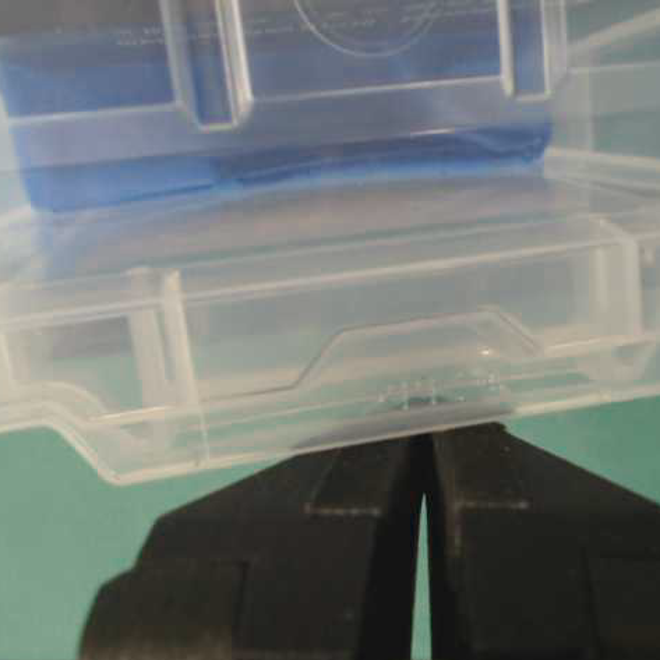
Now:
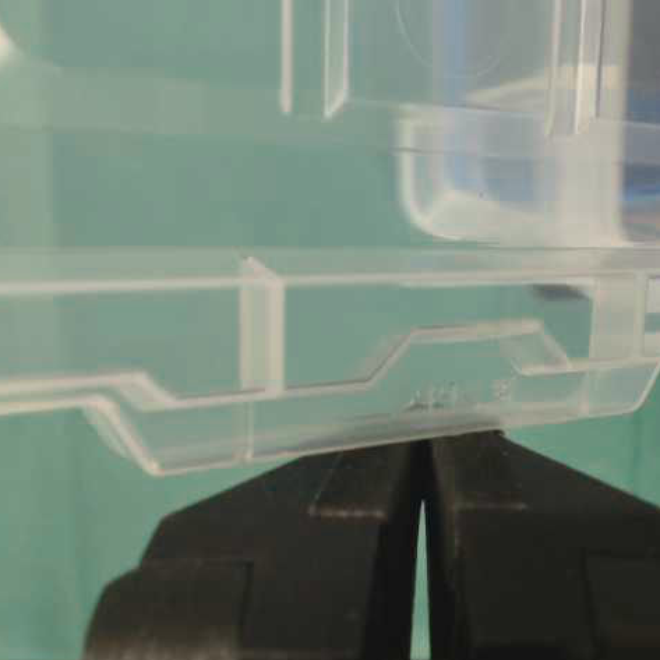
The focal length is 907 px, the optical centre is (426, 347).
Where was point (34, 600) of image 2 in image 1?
out of view
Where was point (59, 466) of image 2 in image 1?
out of view
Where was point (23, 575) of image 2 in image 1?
out of view
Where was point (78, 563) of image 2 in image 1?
out of view
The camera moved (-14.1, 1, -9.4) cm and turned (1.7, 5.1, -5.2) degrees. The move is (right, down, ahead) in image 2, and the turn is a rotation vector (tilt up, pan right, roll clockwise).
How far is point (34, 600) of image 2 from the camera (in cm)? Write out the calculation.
Match in image 1: out of view, so can't triangulate
Estimated depth: about 36.0 cm
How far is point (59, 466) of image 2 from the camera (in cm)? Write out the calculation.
Match in image 1: out of view, so can't triangulate
Estimated depth: about 35.4 cm
